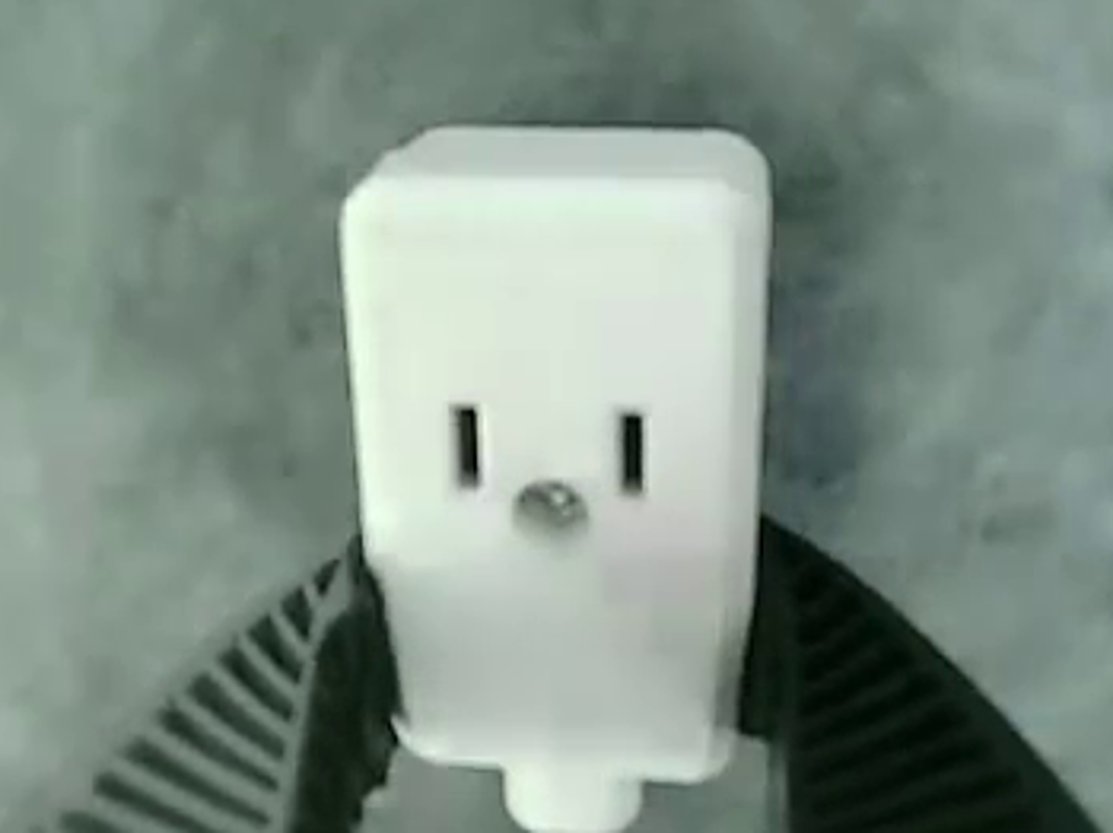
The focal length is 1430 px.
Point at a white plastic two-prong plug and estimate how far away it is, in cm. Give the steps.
Pixel: (554, 284)
Endpoints: (360, 483), (758, 483)
Apparent span = 758 − 360 = 398 px
Actual span ≈ 3.0 cm
Depth = focal length × actual span ÷ apparent span = 1430 × 3.0 ÷ 398 = 10.8 cm
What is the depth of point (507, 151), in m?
0.108
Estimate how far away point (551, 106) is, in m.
0.122
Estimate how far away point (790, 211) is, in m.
0.124
